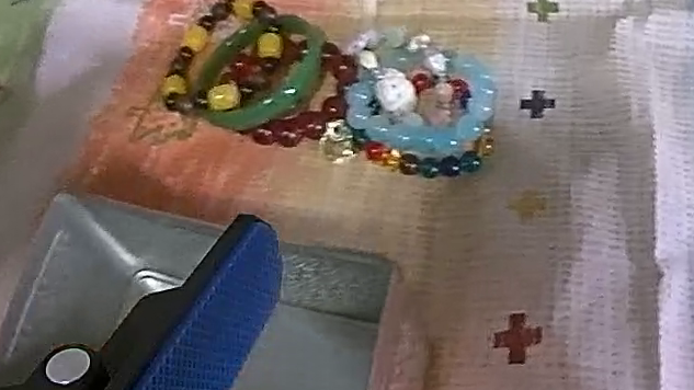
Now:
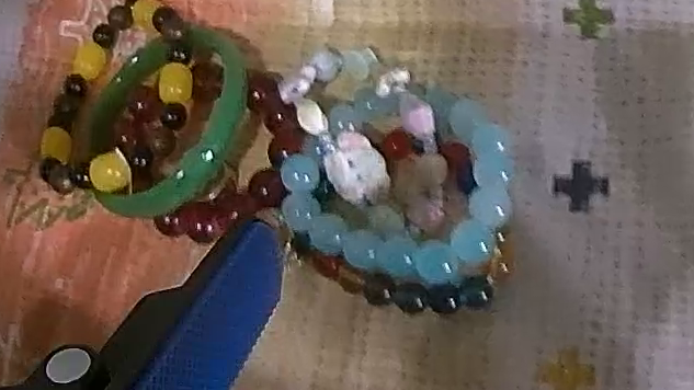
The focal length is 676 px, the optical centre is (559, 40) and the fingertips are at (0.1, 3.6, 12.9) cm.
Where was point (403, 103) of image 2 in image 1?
[425, 53]
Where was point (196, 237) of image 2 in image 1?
[283, 142]
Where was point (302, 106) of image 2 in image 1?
[362, 54]
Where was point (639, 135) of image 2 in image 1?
[574, 74]
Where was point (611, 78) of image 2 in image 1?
[556, 43]
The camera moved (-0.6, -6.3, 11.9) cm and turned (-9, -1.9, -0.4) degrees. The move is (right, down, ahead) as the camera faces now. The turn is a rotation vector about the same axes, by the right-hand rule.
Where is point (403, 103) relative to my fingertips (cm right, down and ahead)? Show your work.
In image 1: (425, 53)
Lens distortion: small
Without the rotation = (425, 53) rotated by (9, 1.9, 0.4) degrees = (447, -54)
Disparity in y = -54 - 103 = -157 px
Pixels from centre = -54 - 40 = -94 px
Depth = (focal length × move down - pixels from centre × move ahead) / disparity = (676 × (-6.3) - (-94) × 11.9) / (-157) = (-4258.8 - (-1118.6)) / (-157) = -3140.2 / (-157) = 20.0 cm
Right of the camera = (x - centre x) × depth / focal length = (403 - 559) × 20.0 / 676 = -4.6 cm
Down from the camera = (y - centre y) × depth / focal length = (103 - 40) × 20.0 / 676 = 1.9 cm
Offset = (right, down, depth) - fingertips = (-4.6, 1.9, 20.0) - (0.1, 3.6, 12.9) = (-4.7, -1.7, 7.1) cm
Would closing now pinch that exact spot? no
